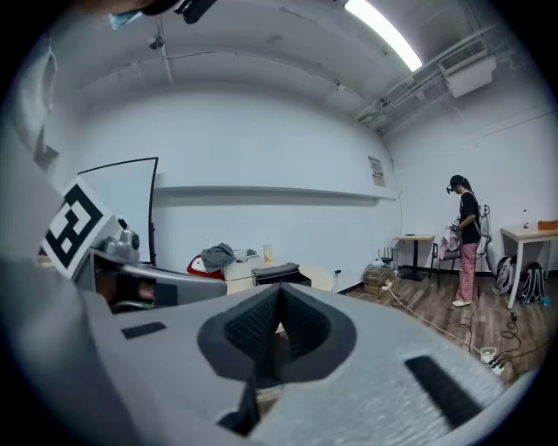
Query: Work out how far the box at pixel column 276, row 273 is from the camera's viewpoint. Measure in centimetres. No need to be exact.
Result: 65
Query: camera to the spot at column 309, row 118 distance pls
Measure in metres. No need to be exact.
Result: 1.59
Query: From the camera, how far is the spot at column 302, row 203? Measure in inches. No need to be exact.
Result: 62
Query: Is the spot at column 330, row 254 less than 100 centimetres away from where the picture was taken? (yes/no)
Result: No
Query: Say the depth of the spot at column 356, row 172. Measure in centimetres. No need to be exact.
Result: 178
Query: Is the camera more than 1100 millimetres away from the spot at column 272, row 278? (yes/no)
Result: No
